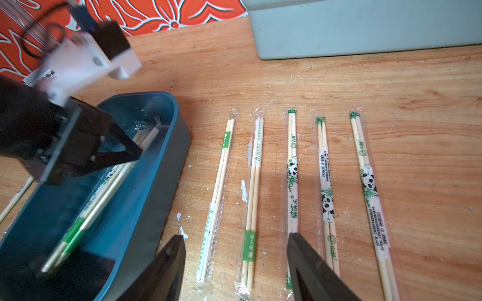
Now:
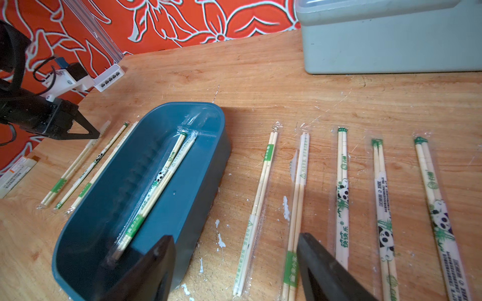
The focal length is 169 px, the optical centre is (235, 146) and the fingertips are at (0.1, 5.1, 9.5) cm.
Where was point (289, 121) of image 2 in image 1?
[244, 108]
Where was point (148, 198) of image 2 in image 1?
[94, 197]
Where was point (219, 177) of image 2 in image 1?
[178, 170]
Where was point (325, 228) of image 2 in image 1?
[279, 203]
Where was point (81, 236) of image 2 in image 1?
[22, 252]
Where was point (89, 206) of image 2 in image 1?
[30, 219]
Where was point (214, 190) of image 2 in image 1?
[174, 184]
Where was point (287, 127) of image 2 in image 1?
[243, 113]
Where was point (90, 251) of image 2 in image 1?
[30, 267]
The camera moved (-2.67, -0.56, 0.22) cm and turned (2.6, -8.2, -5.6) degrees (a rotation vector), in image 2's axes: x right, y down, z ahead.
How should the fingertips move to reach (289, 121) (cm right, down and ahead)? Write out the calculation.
Match in image 1: (244, 108)
Lens distortion: small
With the camera's turn undone = (244, 108) rotated by (-2.6, 8.2, 5.6) degrees = (272, 118)
Parallax in x = 272 - 289 = -17 px
Pixels from centre = 272 - 235 = 37 px
Depth = (focal length * move right - pixels from centre * move ahead) / parallax = (169 * (-2.67) - 37 * 0.22) / (-17) = (-451.23 - 8.14) / (-17) = -459.37 / (-17) = 27.0 cm
Right of the camera: about 8.5 cm
Down from the camera: about -3.7 cm
Offset = (right, down, depth) - fingertips = (8.5, -3.7, 27.0) - (0.1, 5.1, 9.5) = (8.4, -8.8, 17.5) cm
Would closing now pinch that exact spot? no
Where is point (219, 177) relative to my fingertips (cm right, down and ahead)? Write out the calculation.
Match in image 1: (178, 170)
Lens distortion: small
With the camera's turn undone = (178, 170) rotated by (-2.6, 8.2, 5.6) degrees = (201, 172)
Parallax in x = 201 - 219 = -18 px
Pixels from centre = 201 - 235 = -34 px
Depth = (focal length * move right - pixels from centre * move ahead) / parallax = (169 * (-2.67) - (-34) * 0.22) / (-18) = (-451.23 - (-7.48)) / (-18) = -443.75 / (-18) = 24.7 cm
Right of the camera: about -2.5 cm
Down from the camera: about 4.1 cm
Offset = (right, down, depth) - fingertips = (-2.5, 4.1, 24.7) - (0.1, 5.1, 9.5) = (-2.6, -1.0, 15.2) cm
Would closing now pinch that exact spot? no
